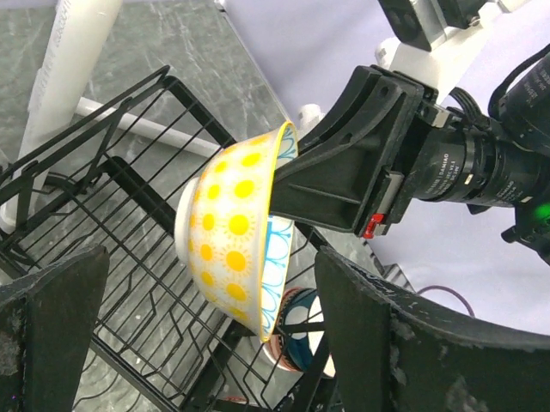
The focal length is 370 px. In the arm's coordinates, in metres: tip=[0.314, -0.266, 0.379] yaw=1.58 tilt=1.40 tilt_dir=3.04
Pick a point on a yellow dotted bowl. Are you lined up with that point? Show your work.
Yellow dotted bowl: pixel (232, 239)
Spot straight below the gripper: (56, 345)
Offset right in the image: about 0.018 m
Offset up in the image: about 0.014 m
Image right, in the arm's axes = (cos(yaw), sin(yaw)) = (cos(1.58), sin(1.58)) = (-0.009, 1.000)
Image up, in the arm's axes = (-sin(yaw), cos(yaw)) = (-1.000, -0.009)
Move = offset right * image right + offset up * image up = 0.018 * (-0.009, 1.000) + 0.014 * (-1.000, -0.009) = (-0.014, 0.018) m
New position = tip + move = (0.314, -0.266) + (-0.014, 0.018) = (0.300, -0.248) m
Distance to move = sqrt((-0.014)^2 + 0.018^2) = 0.023 m
Lined up (within 0.02 m)? 0.023 >= 0.02, so no
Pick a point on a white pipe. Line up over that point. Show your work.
White pipe: pixel (143, 128)
Spot straight below the gripper: (56, 345)
Offset right in the image: about 0.054 m
Offset up in the image: about 0.311 m
Image right, in the arm's axes = (cos(yaw), sin(yaw)) = (cos(1.58), sin(1.58)) = (-0.009, 1.000)
Image up, in the arm's axes = (-sin(yaw), cos(yaw)) = (-1.000, -0.009)
Move = offset right * image right + offset up * image up = 0.054 * (-0.009, 1.000) + 0.311 * (-1.000, -0.009) = (-0.311, 0.051) m
New position = tip + move = (0.314, -0.266) + (-0.311, 0.051) = (0.003, -0.215) m
Distance to move = sqrt((-0.311)^2 + 0.051^2) = 0.315 m
Lined up before the move (within 0.02 m)? 0.315 >= 0.02, so no
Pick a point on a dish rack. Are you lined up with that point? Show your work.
Dish rack: pixel (168, 348)
Spot straight below the gripper: (56, 345)
Offset right in the image: about 0.140 m
Offset up in the image: about 0.008 m
Image right, in the arm's axes = (cos(yaw), sin(yaw)) = (cos(1.58), sin(1.58)) = (-0.009, 1.000)
Image up, in the arm's axes = (-sin(yaw), cos(yaw)) = (-1.000, -0.009)
Move = offset right * image right + offset up * image up = 0.140 * (-0.009, 1.000) + 0.008 * (-1.000, -0.009) = (-0.009, 0.140) m
New position = tip + move = (0.314, -0.266) + (-0.009, 0.140) = (0.305, -0.126) m
Distance to move = sqrt((-0.009)^2 + 0.140^2) = 0.140 m
Lined up (within 0.02 m)? 0.140 >= 0.02, so no
